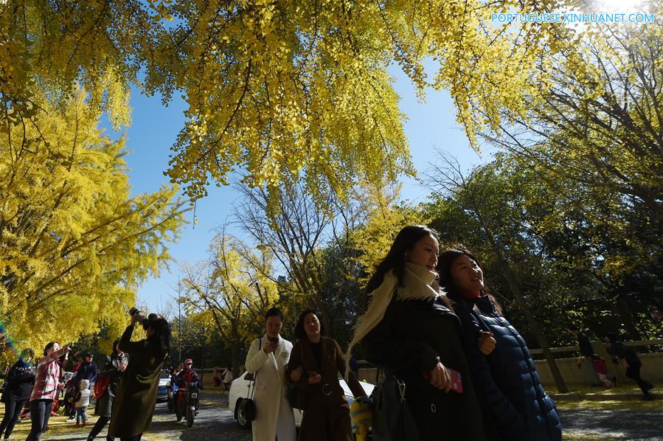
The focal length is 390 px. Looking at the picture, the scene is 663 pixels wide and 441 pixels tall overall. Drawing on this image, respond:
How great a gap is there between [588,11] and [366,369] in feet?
47.2

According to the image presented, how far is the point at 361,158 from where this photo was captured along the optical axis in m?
4.85

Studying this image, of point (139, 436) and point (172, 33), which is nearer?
point (139, 436)

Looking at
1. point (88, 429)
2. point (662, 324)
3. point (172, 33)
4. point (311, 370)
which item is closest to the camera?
point (311, 370)

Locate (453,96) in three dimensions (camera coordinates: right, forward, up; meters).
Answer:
(1.11, 3.56, 1.13)

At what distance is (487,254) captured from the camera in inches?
566

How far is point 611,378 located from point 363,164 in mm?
9863

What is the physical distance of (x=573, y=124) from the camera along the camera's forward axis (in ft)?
25.4

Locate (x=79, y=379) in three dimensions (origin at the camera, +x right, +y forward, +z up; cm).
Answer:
(-592, 916, -373)

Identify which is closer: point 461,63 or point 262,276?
point 461,63

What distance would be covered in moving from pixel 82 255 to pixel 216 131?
3.94 meters

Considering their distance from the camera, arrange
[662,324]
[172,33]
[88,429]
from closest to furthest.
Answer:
[172,33], [88,429], [662,324]

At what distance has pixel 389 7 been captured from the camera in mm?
4469

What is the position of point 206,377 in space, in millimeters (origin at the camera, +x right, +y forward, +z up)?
(-9055, 28359, -11439)

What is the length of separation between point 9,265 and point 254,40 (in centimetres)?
586

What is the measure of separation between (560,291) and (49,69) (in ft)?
48.2

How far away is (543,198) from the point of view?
1113 cm

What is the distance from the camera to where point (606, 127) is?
24.0 ft

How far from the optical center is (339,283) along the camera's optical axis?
16.3 m

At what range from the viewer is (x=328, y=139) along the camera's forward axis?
4188mm

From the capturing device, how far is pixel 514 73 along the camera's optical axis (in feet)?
11.3

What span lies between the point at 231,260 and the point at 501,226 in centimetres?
1409

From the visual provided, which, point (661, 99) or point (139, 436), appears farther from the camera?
point (661, 99)
